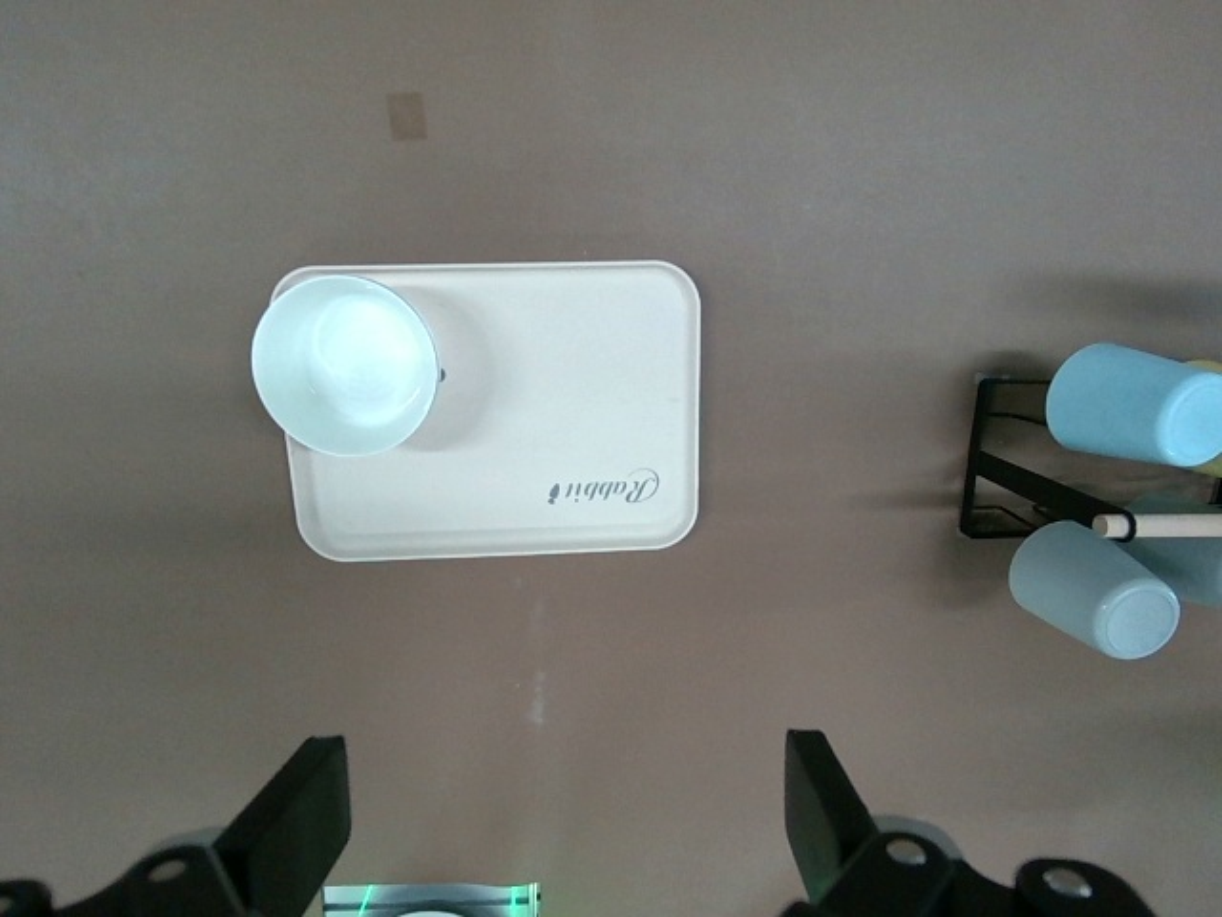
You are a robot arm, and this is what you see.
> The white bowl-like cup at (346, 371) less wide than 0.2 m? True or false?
true
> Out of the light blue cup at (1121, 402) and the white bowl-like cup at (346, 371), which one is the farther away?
the white bowl-like cup
